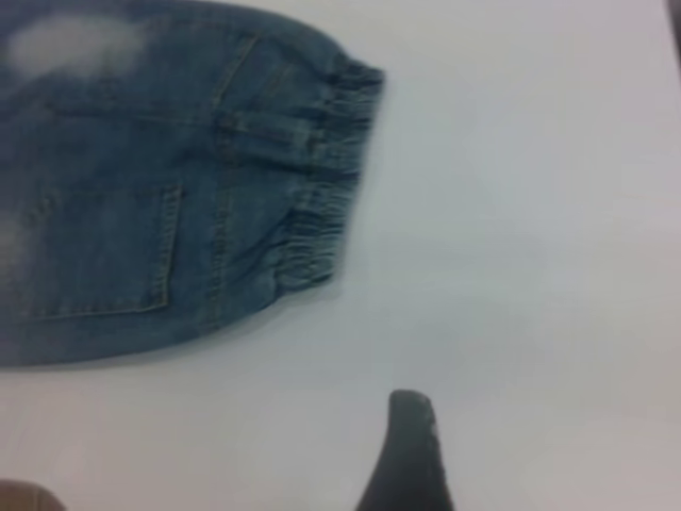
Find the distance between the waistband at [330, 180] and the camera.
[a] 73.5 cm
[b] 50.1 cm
[b]
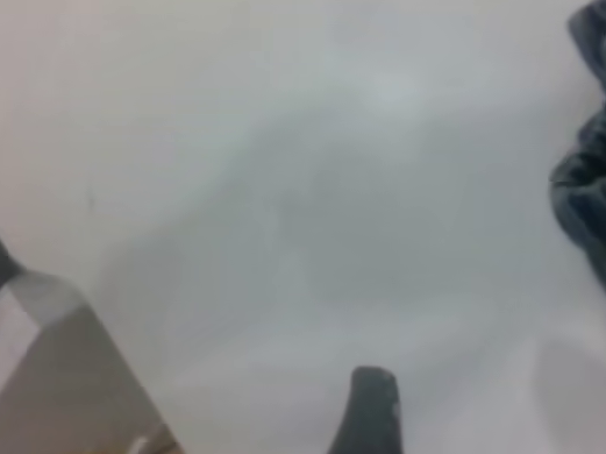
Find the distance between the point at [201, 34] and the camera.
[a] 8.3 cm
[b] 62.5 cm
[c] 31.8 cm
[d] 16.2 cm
[c]
